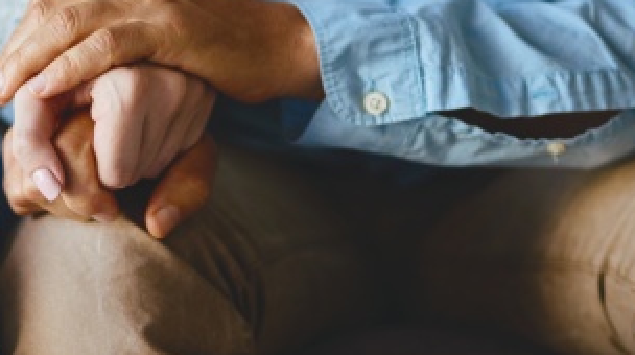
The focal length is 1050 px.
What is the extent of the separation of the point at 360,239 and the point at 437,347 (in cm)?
12

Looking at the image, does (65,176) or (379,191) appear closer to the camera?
(65,176)

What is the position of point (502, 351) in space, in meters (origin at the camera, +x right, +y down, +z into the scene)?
(0.14, 0.13, 0.85)

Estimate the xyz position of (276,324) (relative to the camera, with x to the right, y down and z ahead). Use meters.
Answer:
(-0.03, 0.11, 0.80)

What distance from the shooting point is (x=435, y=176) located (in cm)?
95

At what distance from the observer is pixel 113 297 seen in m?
0.65

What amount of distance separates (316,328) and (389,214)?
0.13 m

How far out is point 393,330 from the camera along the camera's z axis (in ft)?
2.84

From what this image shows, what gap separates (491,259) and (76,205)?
1.12 feet

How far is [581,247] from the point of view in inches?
31.7

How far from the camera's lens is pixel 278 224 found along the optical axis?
82 cm

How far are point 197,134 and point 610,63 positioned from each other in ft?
0.94

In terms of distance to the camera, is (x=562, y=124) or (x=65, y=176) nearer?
(x=65, y=176)

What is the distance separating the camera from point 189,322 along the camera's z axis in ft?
2.22

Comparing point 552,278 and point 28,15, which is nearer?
point 28,15

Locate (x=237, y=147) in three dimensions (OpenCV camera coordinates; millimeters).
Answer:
(-70, -26, 912)

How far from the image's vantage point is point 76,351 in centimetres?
64

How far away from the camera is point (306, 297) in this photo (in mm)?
820

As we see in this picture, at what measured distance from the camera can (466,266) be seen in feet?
2.86

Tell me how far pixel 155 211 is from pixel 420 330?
273mm

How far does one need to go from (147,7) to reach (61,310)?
0.21 metres
